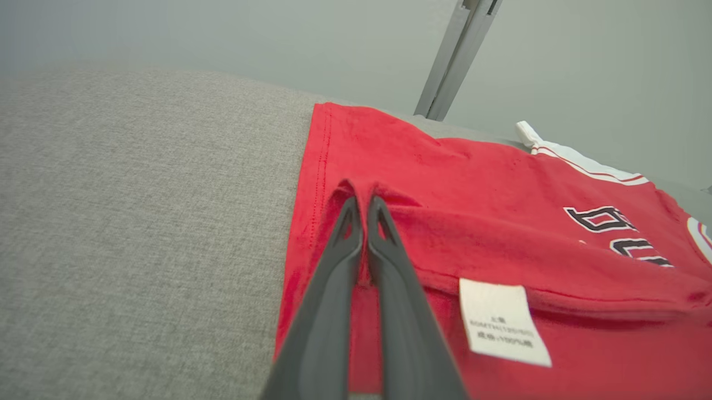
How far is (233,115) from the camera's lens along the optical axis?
0.230 m

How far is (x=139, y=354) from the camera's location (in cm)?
9.9

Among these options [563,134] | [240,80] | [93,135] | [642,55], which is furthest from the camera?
[563,134]

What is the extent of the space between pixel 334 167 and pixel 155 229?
11.5 centimetres

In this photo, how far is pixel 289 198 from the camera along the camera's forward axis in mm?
172

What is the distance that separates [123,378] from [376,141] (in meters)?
0.213

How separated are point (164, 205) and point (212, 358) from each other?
0.089 meters

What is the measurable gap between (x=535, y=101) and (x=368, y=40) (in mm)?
392

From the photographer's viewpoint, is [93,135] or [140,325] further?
[93,135]

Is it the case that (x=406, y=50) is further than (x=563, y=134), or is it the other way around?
(x=563, y=134)

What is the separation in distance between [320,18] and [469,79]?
328mm

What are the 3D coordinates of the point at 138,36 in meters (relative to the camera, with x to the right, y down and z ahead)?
(-0.432, -0.300, 0.508)

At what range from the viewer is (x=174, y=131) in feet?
0.641

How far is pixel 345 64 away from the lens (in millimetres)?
549

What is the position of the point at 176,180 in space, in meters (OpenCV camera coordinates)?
(-0.111, -0.005, 0.162)

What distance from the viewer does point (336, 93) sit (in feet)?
1.917

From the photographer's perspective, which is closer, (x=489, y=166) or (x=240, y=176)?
(x=240, y=176)

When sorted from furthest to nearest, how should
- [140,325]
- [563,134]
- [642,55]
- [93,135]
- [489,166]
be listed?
[563,134], [642,55], [489,166], [93,135], [140,325]

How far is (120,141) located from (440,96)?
0.568 m

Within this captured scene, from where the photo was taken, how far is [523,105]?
0.599 metres

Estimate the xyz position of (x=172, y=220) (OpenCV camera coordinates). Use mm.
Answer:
(-100, 17, 142)

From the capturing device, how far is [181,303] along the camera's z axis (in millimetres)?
115

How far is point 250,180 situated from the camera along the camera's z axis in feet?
0.577
